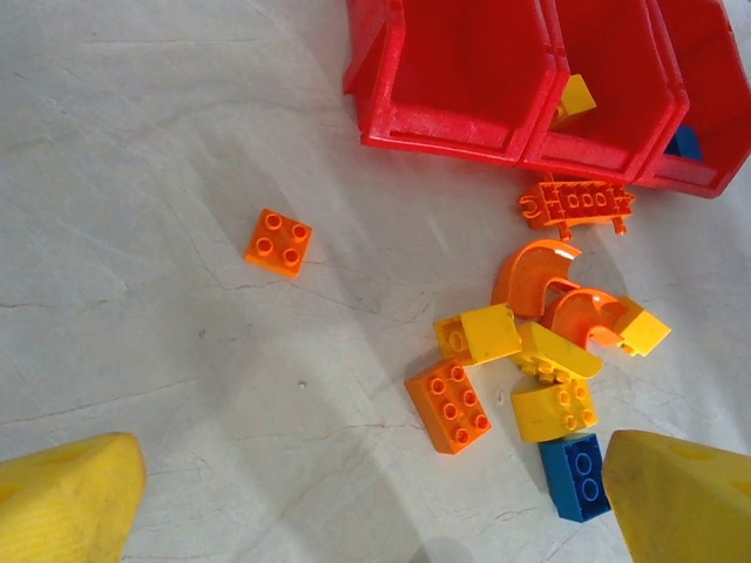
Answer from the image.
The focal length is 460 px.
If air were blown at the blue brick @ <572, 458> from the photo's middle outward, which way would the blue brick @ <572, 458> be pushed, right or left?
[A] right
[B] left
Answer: A
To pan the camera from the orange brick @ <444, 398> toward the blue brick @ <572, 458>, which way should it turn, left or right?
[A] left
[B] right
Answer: B
